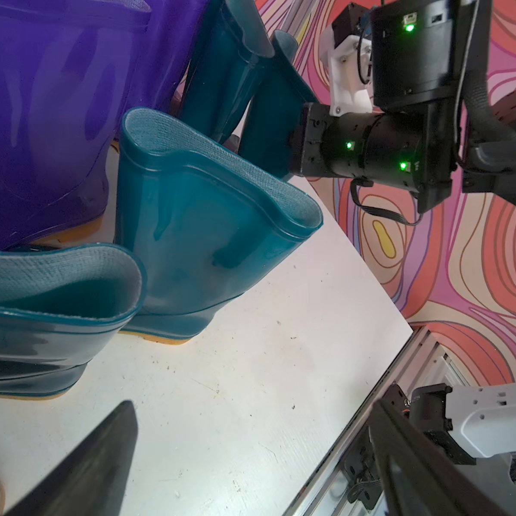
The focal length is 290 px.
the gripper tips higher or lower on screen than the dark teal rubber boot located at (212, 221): lower
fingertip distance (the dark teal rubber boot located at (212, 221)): 163 mm
